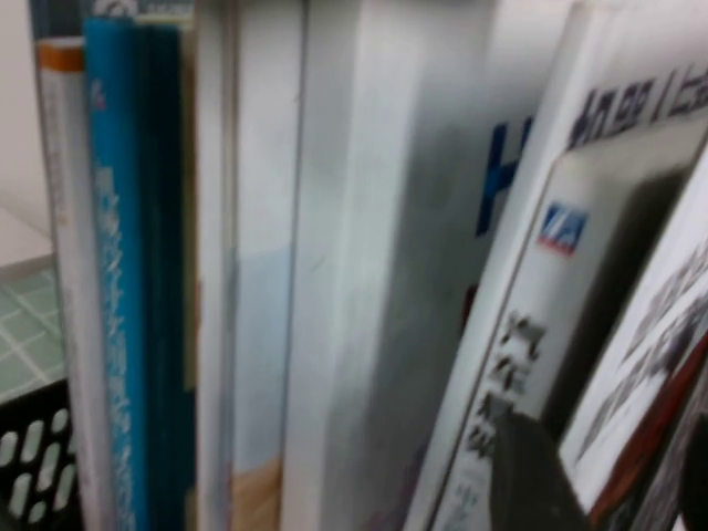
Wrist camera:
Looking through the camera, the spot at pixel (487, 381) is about 5.0 inches away.
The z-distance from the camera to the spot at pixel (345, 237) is 5.6 inches.
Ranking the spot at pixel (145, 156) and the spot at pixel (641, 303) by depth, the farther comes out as the spot at pixel (145, 156).
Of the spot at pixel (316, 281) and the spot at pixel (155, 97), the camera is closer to the spot at pixel (316, 281).
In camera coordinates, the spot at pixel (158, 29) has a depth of 7.1 inches.
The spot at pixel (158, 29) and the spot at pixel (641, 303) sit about 5.5 inches from each other.
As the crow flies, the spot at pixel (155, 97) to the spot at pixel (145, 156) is 0.7 inches.
